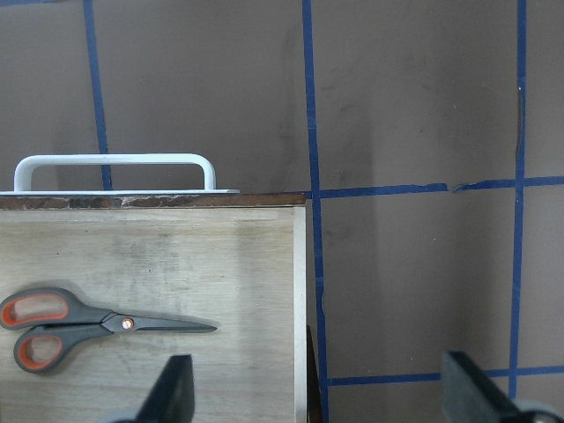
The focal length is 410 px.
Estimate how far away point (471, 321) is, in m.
0.501
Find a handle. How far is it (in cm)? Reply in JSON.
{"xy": [40, 306], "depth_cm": 36.9}
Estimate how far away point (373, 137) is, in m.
0.471
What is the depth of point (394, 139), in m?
0.471
